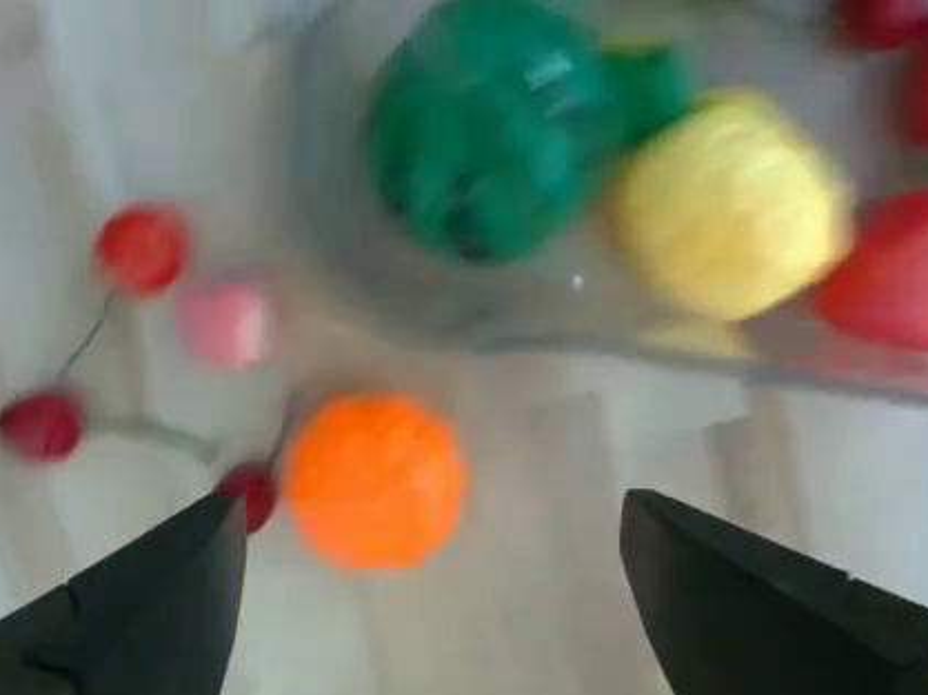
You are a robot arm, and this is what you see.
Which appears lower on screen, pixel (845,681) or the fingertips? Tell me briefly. Pixel (845,681) is lower in the image.
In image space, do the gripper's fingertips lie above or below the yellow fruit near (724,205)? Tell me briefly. In the shot, the gripper's fingertips are below the yellow fruit near (724,205).
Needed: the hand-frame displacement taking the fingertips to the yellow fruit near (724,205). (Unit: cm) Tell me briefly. Looks like 6.7 cm right, 3.9 cm up and 7.5 cm forward.
